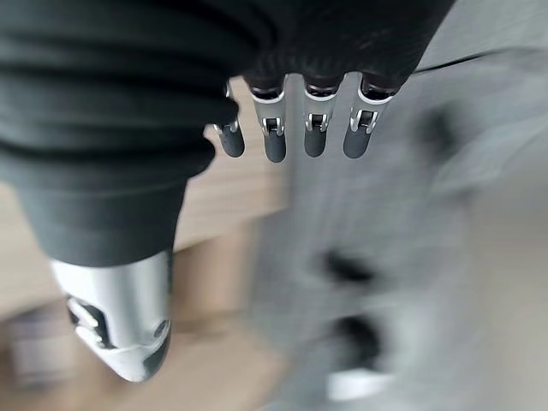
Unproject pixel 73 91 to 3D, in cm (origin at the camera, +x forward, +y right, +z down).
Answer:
(4.3, -2.9, -2.0)

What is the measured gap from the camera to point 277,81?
12.0 cm

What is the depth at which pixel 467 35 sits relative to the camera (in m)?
0.48

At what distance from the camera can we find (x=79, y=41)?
4.0cm

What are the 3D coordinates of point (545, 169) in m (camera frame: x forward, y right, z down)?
(0.469, 0.500, -0.084)

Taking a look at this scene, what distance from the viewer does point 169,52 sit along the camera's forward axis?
0.05 m

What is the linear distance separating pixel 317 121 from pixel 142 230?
5.02 inches

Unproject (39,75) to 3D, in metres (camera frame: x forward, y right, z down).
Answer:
(0.042, -0.034, -0.022)

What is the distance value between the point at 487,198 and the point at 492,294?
0.20 meters

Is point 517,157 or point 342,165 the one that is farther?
point 342,165

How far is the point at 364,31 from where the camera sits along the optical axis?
0.211 ft

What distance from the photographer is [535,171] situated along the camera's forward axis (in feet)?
1.56

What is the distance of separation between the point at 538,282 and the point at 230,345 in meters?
0.75

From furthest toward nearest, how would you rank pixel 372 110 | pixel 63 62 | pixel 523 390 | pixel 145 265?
1. pixel 523 390
2. pixel 372 110
3. pixel 145 265
4. pixel 63 62

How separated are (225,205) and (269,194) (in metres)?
0.17

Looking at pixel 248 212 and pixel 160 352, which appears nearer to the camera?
pixel 160 352

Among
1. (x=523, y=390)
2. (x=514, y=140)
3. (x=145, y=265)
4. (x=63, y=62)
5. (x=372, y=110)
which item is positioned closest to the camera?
(x=63, y=62)

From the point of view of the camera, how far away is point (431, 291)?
61.5cm

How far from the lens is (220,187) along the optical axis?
2.105 ft

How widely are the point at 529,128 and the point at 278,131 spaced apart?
56.0 cm

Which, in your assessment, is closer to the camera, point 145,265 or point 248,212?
point 145,265

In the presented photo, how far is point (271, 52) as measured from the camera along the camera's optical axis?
2.61 inches

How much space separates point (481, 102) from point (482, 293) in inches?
14.90
